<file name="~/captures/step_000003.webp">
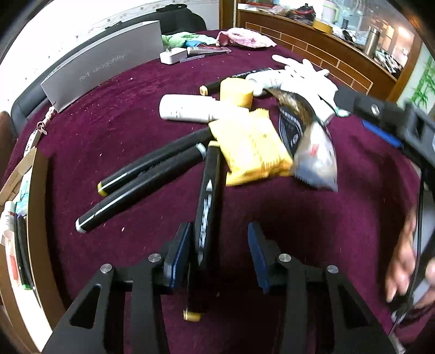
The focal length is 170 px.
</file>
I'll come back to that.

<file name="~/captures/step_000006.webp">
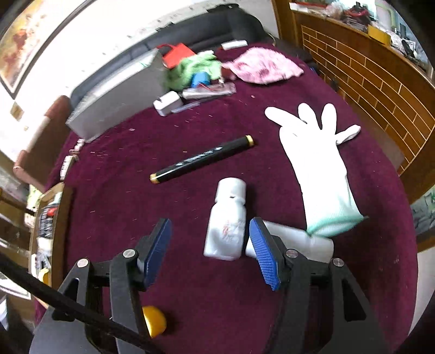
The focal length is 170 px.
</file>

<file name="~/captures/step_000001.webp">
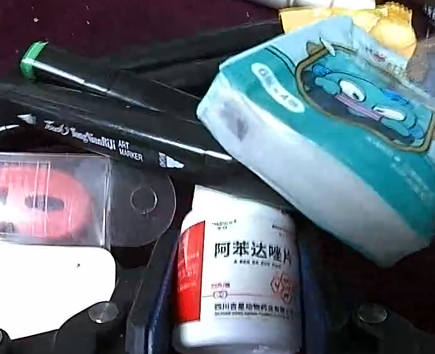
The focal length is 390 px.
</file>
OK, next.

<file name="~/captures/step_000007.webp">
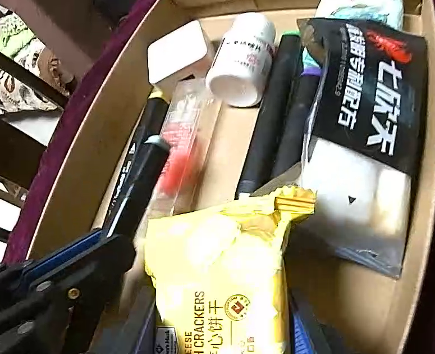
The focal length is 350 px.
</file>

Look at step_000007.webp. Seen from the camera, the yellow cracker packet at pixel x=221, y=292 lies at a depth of 10 centimeters.
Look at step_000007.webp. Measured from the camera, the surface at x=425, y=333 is 12 centimeters away.
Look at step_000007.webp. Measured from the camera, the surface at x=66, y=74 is 134 centimeters away.
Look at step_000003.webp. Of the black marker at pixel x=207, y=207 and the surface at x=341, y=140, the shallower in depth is the black marker at pixel x=207, y=207.
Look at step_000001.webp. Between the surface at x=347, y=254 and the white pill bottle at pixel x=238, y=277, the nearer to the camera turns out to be the white pill bottle at pixel x=238, y=277.
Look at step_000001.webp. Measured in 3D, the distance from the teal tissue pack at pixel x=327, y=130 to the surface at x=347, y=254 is 6 centimeters.
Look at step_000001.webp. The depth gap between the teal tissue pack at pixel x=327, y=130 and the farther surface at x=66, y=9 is 10 centimeters.
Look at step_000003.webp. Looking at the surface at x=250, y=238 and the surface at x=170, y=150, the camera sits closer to the surface at x=250, y=238.
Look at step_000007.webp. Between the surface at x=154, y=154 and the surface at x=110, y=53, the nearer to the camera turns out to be the surface at x=154, y=154.
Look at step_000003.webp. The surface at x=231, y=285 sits 11 centimeters from the camera.
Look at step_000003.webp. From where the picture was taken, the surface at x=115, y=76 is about 25 centimeters away.
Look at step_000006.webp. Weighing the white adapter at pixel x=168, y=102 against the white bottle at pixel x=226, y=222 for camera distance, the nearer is the white bottle.
